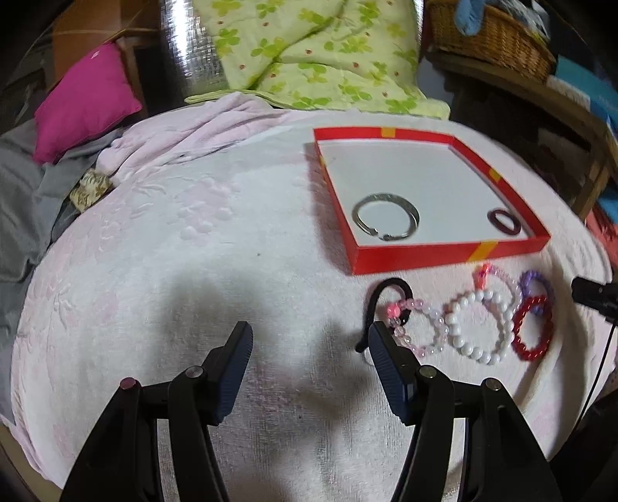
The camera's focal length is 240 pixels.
If I'm looking through this camera, how far away is the point at <420, 303>? Roughly 0.158 m.
Quick one: depth of the point at <391, 116>? I'd say 0.498 m.
Checking: how far is the point at <265, 203> from my camera right now? About 0.257 m from the camera.
From the camera, how far is the point at <179, 255>? Looks like 0.210 m.
Not the pixel distance, the real one: how far is the point at <420, 303> from the point at <360, 356>? Roughly 0.058 m in a straight line.
